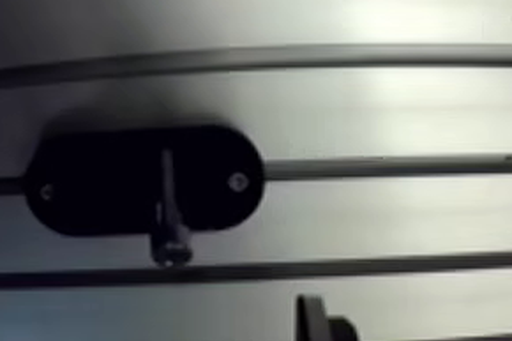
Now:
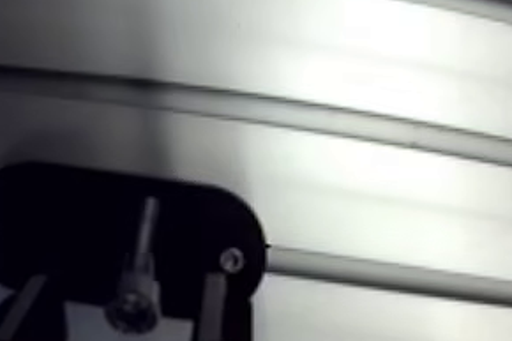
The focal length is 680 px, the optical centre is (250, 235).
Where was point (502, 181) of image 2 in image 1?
[446, 78]
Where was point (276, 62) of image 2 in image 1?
[242, 19]
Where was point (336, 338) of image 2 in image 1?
[331, 219]
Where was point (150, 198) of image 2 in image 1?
[165, 150]
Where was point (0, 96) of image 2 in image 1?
[23, 90]
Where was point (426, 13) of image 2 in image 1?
out of view
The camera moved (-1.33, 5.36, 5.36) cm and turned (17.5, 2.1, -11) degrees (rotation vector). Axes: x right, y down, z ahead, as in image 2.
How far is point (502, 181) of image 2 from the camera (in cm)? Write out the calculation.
Match in image 1: (446, 78)
Lens distortion: too large to triangulate
Estimated depth ≈ 22.6 cm
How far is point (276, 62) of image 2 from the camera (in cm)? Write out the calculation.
Match in image 1: (242, 19)
Lens distortion: too large to triangulate
Estimated depth ≈ 22.0 cm
